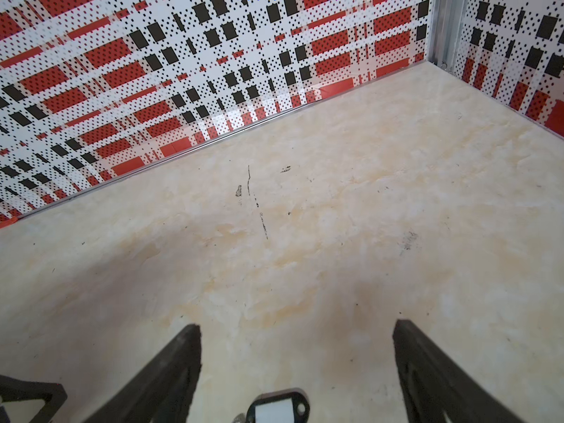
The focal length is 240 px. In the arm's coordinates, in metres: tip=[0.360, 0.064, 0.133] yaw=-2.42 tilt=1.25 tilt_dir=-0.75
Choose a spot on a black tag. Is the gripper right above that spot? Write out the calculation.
Black tag: at (276, 408)
Where the gripper would land: (340, 393)
Gap right in the picture ≈ -0.049 m
Gap up in the picture ≈ -0.007 m
Picture right, in the arm's axes = (cos(yaw), sin(yaw)) = (cos(-2.42), sin(-2.42)) = (-0.751, -0.661)
Picture up, in the arm's axes = (-sin(yaw), cos(yaw)) = (0.661, -0.751)
Move = gap right × picture right + gap up × picture up = -0.049 × (-0.751, -0.661) + (-0.007) × (0.661, -0.751) = (0.032, 0.038) m
Goal = tip + move = (0.360, 0.064) + (0.032, 0.038) = (0.392, 0.102) m
Distance to move = √(0.032² + 0.038²) = 0.050 m
Lined up (within 0.02 m)? 0.050 ≥ 0.02, so no
